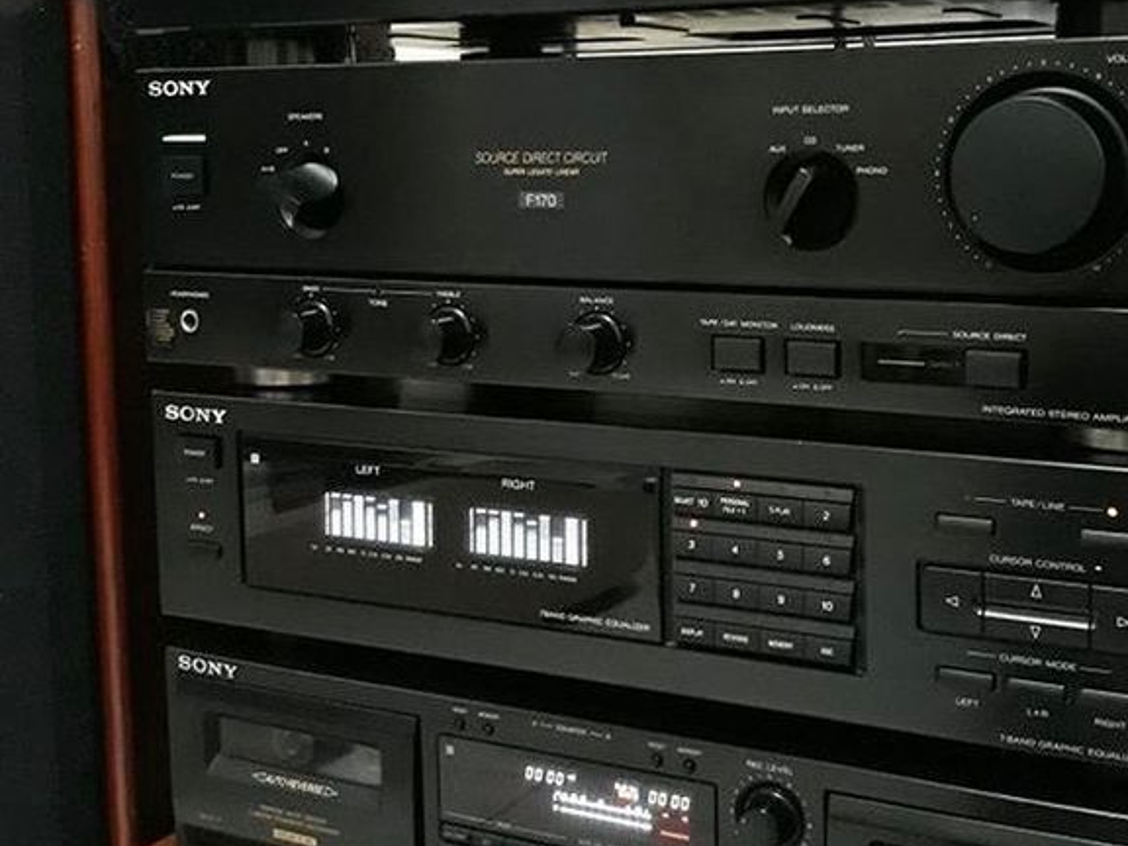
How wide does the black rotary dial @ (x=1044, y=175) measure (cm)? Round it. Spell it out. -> seven centimetres
